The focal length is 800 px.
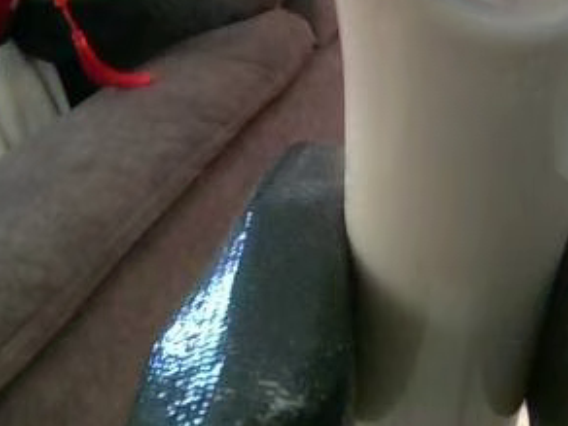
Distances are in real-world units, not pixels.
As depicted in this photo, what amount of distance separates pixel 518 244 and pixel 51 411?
0.693 m

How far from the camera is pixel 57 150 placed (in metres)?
0.830

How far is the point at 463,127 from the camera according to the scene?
0.058 m

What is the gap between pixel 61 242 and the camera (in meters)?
0.715

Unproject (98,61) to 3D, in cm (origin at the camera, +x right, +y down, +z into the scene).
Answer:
(-20.0, -16.6, 87.5)

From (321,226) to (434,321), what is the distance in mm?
13

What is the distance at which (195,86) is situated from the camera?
89.5 centimetres

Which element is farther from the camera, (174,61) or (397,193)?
(174,61)

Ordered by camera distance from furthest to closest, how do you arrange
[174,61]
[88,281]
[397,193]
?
1. [174,61]
2. [88,281]
3. [397,193]

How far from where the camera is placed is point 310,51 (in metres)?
1.041

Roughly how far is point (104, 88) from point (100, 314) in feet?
0.998

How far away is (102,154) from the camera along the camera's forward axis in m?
0.819

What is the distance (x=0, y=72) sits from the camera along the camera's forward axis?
3.115 feet

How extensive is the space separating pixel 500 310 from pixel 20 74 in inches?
38.06

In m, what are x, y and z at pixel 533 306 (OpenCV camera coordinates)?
(0.023, 0.009, 0.072)

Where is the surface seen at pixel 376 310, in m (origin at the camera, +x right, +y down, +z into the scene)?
(0.009, 0.009, 0.074)

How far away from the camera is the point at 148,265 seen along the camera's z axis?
0.814 metres

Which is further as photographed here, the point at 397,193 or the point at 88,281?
the point at 88,281

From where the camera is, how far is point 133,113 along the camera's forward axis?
34.01 inches

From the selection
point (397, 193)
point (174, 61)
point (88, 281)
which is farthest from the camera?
point (174, 61)

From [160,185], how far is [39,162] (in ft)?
0.395

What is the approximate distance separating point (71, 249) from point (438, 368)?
670mm
